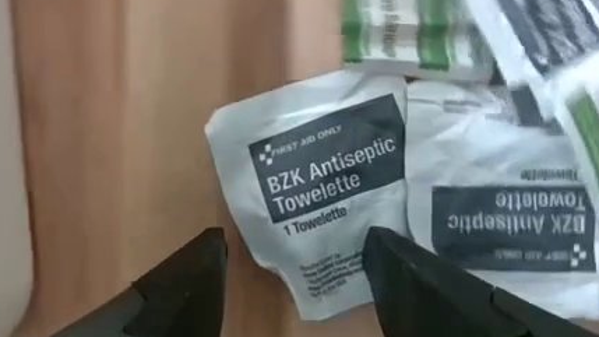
Q1. After a quarter turn clockwise of the image, which of the label @ <520, 228> or the packet @ <306, 141> lies closer to the right edge?
A1. the packet

Q2. To approach the label @ <520, 228>, should a gripper at the image's centre head left or right in the picture?
A2. right

Q3. To drag the label @ <520, 228> away from the centre of the photo, which way should it be pulled, right or left?
A3. right

